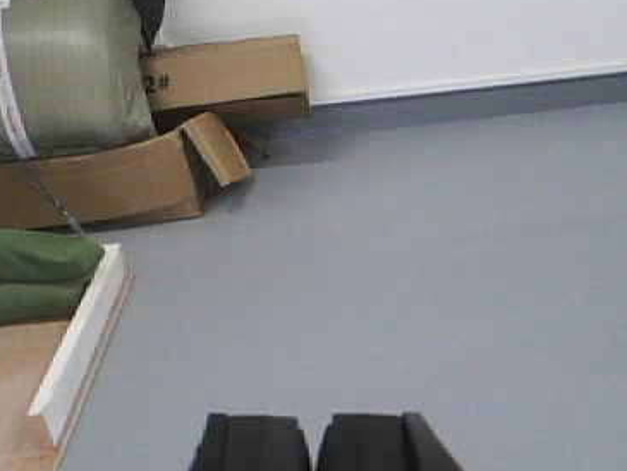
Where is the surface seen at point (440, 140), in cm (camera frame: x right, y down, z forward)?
(40.1, -30.1, 268.7)

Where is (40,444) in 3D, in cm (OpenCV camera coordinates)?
(-49.7, 38.1, 155.1)

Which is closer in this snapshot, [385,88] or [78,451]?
[78,451]

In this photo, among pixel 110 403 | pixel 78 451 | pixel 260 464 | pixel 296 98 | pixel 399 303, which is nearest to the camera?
pixel 260 464

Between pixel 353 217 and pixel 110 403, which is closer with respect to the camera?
pixel 110 403

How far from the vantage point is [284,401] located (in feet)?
5.238

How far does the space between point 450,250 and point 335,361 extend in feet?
1.671

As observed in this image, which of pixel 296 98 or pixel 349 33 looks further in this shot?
pixel 349 33

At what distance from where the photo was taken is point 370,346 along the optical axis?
68.15 inches

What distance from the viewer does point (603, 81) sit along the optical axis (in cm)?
275.0

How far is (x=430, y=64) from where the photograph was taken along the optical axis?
2749mm

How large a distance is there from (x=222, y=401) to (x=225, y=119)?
1162 millimetres

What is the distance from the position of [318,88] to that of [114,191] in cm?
82.5

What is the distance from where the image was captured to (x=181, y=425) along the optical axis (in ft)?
5.166

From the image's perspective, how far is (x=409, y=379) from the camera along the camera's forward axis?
161.8 cm

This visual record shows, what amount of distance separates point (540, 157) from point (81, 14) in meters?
1.331

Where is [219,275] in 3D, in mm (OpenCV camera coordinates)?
(-230, 99, 2070)

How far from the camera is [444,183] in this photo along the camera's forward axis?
2399 mm

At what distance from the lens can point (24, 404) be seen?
166.9 centimetres

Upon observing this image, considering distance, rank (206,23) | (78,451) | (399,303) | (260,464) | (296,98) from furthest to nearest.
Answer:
1. (206,23)
2. (296,98)
3. (399,303)
4. (78,451)
5. (260,464)

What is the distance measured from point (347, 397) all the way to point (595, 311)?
55.9 cm

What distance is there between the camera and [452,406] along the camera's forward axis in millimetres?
1533

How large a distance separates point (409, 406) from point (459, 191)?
99.2 cm
